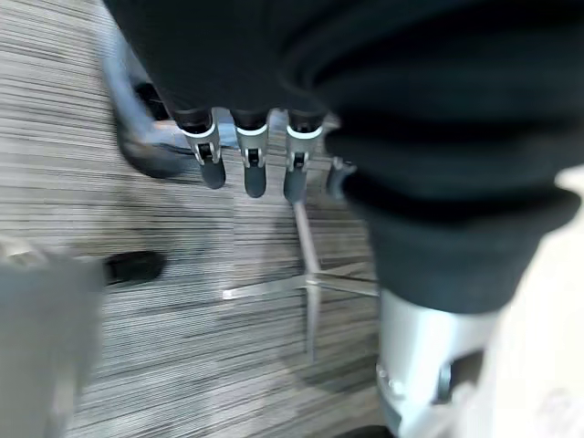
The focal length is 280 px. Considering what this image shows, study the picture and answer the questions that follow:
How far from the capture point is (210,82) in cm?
7.3

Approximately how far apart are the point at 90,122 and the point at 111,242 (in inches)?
8.00

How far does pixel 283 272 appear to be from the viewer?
27.37 inches

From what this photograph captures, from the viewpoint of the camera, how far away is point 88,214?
0.487m

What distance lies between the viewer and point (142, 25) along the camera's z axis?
0.057 metres

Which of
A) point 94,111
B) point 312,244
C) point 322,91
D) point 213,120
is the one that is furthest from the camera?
point 312,244

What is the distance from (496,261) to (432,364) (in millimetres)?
55

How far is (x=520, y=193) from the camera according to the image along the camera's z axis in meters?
0.058

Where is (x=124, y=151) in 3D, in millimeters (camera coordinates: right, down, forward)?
(-305, -147, 505)

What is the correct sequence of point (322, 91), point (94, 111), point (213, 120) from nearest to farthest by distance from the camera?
point (322, 91)
point (213, 120)
point (94, 111)

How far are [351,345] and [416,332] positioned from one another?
0.801 meters

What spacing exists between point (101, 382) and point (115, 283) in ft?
0.600

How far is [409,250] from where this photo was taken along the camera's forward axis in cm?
7.4

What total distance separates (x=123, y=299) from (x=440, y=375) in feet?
1.861

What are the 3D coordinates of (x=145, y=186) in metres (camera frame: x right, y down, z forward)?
(-0.281, -0.090, 0.528)

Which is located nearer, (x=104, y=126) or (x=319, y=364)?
(x=104, y=126)

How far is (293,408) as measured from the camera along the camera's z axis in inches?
29.08

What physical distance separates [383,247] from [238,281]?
59.2cm

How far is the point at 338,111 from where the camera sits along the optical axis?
0.067 metres

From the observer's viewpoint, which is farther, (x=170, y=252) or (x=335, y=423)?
(x=335, y=423)

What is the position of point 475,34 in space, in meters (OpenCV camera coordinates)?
(0.026, -0.029, 0.042)

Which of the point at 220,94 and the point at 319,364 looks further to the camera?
the point at 319,364

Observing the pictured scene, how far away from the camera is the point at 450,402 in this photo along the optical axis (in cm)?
12.0
